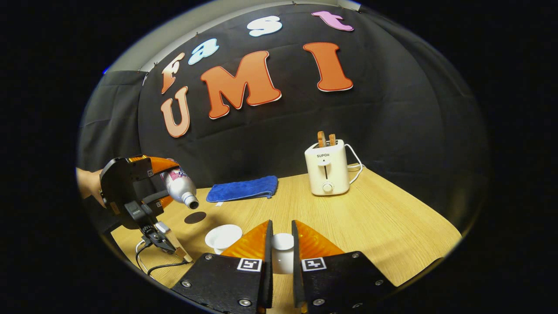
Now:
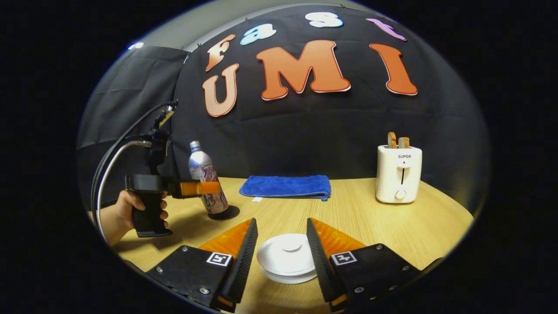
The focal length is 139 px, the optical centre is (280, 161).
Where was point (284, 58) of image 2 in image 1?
[223, 77]
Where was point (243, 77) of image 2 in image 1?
[192, 98]
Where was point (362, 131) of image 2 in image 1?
[297, 133]
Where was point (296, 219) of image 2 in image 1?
[244, 216]
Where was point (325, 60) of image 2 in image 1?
[258, 73]
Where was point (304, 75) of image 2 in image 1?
[241, 91]
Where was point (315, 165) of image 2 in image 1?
[264, 168]
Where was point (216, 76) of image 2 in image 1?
[171, 99]
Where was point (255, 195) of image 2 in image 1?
[217, 201]
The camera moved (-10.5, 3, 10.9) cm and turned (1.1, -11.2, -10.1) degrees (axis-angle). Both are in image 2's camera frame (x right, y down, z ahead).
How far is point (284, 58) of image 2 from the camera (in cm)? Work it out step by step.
Same point in image 1: (223, 77)
Lens distortion: too large to triangulate
Depth ≈ 46.7 cm
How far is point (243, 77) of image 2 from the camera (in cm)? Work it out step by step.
Same point in image 1: (192, 98)
Lens distortion: too large to triangulate
Depth ≈ 57.6 cm
